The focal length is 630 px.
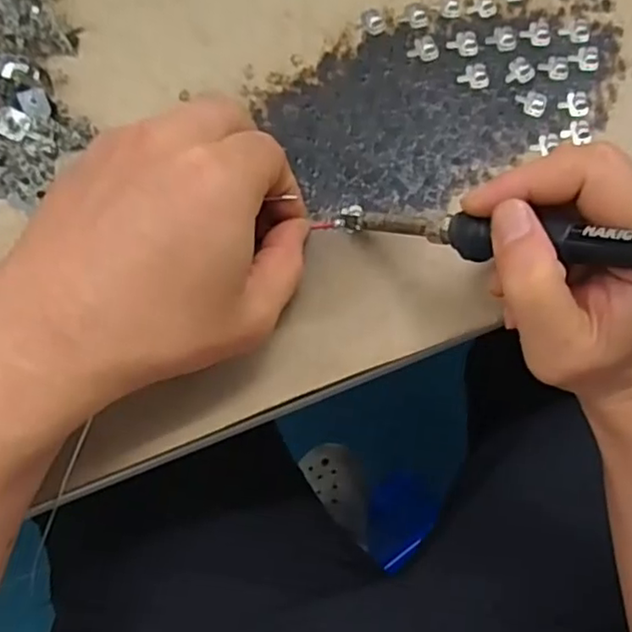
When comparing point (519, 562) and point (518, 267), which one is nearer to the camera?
point (518, 267)

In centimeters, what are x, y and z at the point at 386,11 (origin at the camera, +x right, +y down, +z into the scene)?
(3.9, -15.1, 34.7)

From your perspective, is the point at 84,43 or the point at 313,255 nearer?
the point at 313,255

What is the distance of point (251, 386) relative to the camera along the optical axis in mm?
291

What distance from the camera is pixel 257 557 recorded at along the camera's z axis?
431mm

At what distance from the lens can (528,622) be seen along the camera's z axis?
1.263 ft

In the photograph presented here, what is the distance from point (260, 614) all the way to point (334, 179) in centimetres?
29.0

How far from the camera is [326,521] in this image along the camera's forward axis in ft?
1.47

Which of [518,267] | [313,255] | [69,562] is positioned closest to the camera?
[518,267]

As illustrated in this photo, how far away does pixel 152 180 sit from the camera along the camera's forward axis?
0.23 metres

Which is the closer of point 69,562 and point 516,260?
point 516,260

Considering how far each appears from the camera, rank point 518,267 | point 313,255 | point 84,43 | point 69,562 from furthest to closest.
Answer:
1. point 69,562
2. point 84,43
3. point 313,255
4. point 518,267

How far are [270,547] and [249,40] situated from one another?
0.31m

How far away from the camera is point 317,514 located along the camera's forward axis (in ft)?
1.48

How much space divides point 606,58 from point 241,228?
22.9 centimetres

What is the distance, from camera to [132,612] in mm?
392

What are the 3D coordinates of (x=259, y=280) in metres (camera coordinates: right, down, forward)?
(-0.021, -0.012, 0.262)

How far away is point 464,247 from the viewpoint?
255mm

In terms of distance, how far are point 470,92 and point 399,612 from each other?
1.087 ft

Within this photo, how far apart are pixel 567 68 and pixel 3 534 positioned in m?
0.34

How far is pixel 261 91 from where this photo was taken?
13.13 inches

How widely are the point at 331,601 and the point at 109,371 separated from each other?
0.28m

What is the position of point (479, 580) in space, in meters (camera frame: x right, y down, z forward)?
(0.115, 0.188, 0.410)
